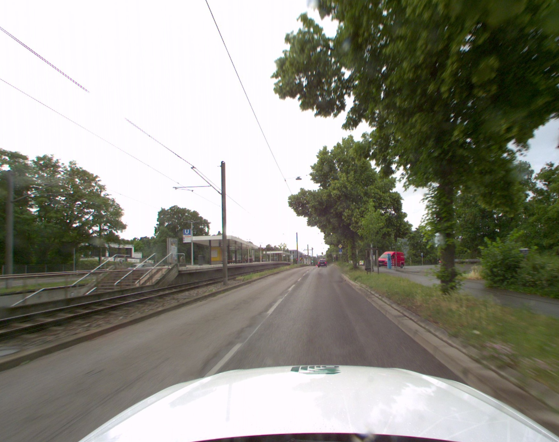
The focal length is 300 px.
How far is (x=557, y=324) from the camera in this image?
14.8 feet

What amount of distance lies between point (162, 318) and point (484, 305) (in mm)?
8057

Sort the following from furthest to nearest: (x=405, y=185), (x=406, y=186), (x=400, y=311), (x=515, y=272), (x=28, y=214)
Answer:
1. (x=28, y=214)
2. (x=515, y=272)
3. (x=406, y=186)
4. (x=405, y=185)
5. (x=400, y=311)

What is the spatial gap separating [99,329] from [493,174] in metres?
11.7

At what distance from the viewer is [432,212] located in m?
7.52

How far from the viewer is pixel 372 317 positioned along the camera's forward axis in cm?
715

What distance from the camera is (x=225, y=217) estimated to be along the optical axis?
18477 mm

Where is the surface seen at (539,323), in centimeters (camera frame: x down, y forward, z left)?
(171, 447, -447)

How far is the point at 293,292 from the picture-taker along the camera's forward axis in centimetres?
1272

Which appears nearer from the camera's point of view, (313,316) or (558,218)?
(313,316)

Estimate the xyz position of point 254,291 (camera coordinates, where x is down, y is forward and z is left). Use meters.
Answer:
(3.32, 14.00, 1.13)

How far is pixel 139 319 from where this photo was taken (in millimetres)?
7773

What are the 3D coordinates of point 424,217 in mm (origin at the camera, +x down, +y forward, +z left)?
(-103, 7902, -4065)

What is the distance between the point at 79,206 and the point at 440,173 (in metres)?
43.4

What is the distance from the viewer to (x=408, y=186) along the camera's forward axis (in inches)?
375

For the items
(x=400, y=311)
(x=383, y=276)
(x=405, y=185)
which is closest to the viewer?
(x=400, y=311)

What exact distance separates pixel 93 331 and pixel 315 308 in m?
5.45

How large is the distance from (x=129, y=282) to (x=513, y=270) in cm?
1925

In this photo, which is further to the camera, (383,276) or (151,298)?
(383,276)

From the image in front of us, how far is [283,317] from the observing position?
7506 mm

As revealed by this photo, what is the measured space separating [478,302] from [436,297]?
3.30 ft

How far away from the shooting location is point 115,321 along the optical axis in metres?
7.46

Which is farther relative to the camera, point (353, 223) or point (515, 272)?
point (353, 223)
